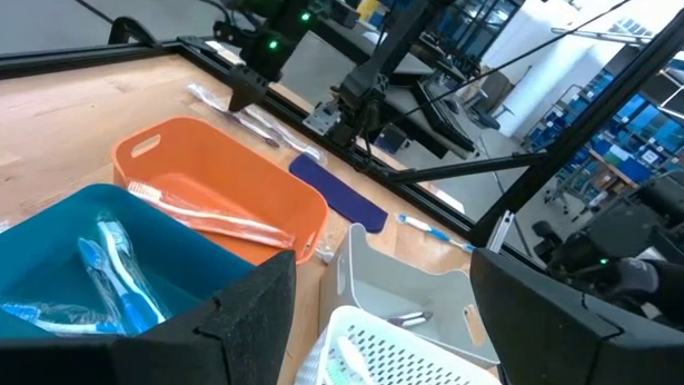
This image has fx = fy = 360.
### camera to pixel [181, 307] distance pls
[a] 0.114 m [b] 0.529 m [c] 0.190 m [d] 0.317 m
d

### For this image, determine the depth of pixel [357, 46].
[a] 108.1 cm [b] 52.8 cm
a

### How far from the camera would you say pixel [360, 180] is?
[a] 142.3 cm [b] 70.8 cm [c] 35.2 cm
b

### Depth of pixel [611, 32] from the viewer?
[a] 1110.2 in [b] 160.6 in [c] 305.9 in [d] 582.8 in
b

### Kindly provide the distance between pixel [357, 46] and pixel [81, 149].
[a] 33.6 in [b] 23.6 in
a

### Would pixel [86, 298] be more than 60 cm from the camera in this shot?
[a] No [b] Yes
a

